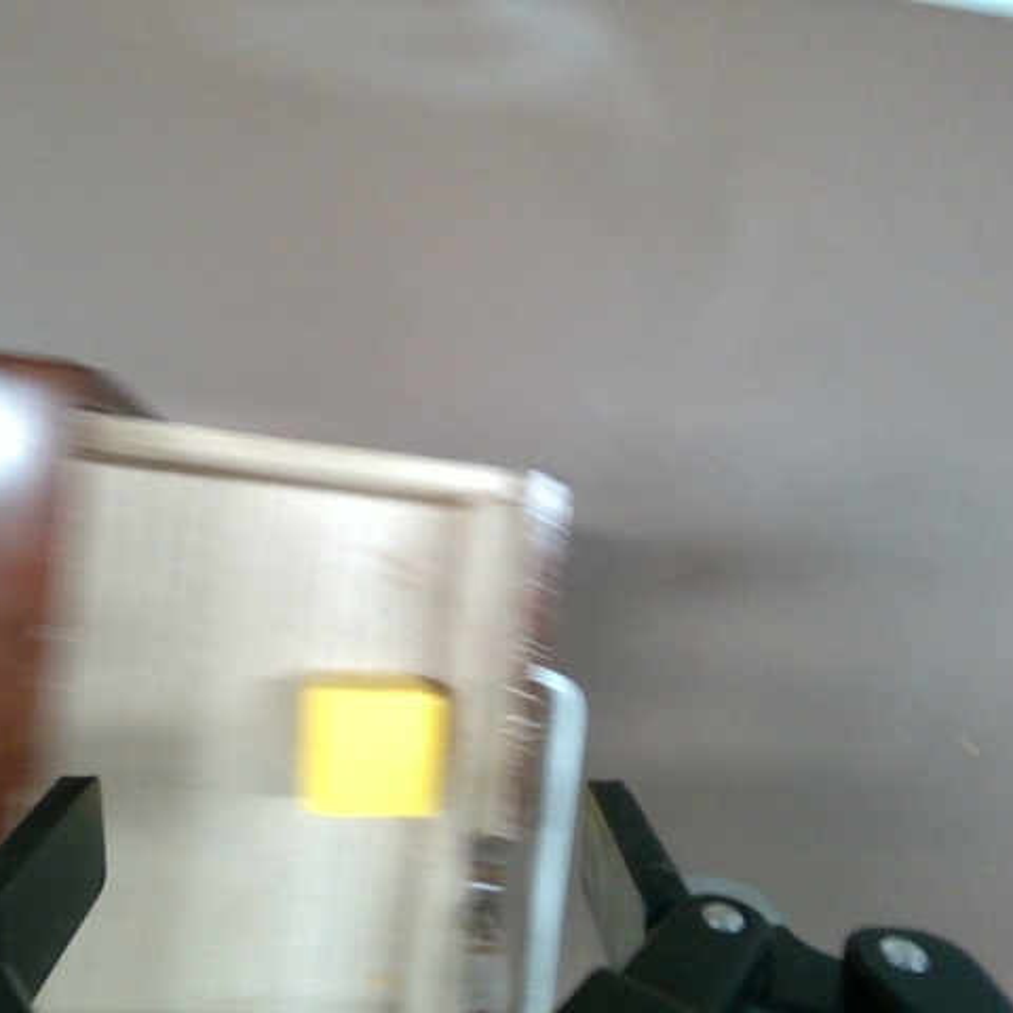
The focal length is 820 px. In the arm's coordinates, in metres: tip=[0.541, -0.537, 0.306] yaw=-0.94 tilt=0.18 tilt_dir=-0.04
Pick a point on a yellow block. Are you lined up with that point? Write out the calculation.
Yellow block: pixel (372, 729)
Spot straight below the gripper: (323, 693)
Offset right in the image: about 0.019 m
Offset up in the image: about -0.014 m
Image right, in the arm's axes = (cos(yaw), sin(yaw)) = (cos(-0.94), sin(-0.94)) = (0.590, -0.808)
Image up, in the arm's axes = (-sin(yaw), cos(yaw)) = (0.808, 0.590)
Move = offset right * image right + offset up * image up = 0.019 * (0.590, -0.808) + (-0.014) * (0.808, 0.590) = (0.000, -0.024) m
New position = tip + move = (0.541, -0.537) + (0.000, -0.024) = (0.541, -0.561) m
Distance to move = sqrt(0.000^2 + (-0.024)^2) = 0.024 m
Lined up (within 0.02 m)? 0.024 >= 0.02, so no
